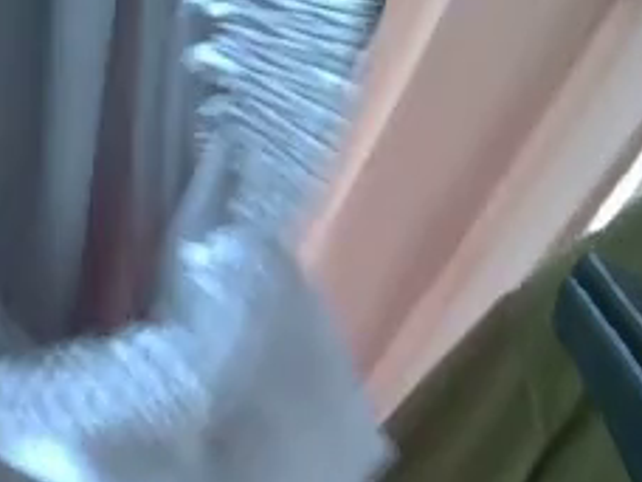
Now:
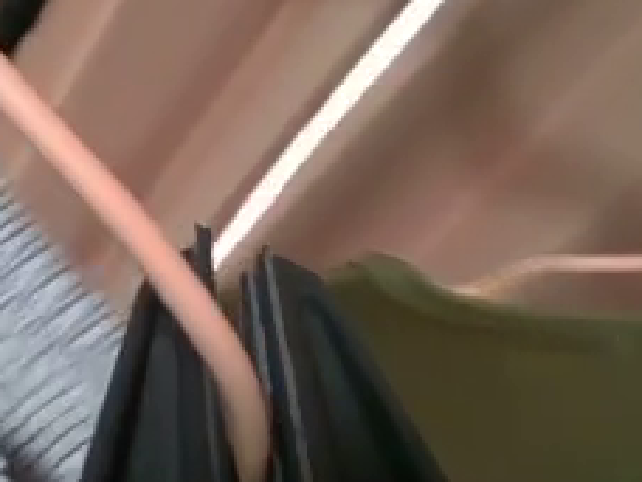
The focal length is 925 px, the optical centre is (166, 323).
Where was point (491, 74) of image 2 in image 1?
out of view
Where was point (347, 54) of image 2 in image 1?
out of view
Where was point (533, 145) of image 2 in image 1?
out of view
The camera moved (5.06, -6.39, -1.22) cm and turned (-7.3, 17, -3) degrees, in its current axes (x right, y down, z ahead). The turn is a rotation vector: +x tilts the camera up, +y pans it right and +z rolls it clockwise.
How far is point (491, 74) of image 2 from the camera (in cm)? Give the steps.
Same point in image 1: out of view, so can't triangulate
Depth ~ 62.0 cm
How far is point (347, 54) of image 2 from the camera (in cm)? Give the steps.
Same point in image 1: out of view, so can't triangulate
Depth ~ 68.2 cm
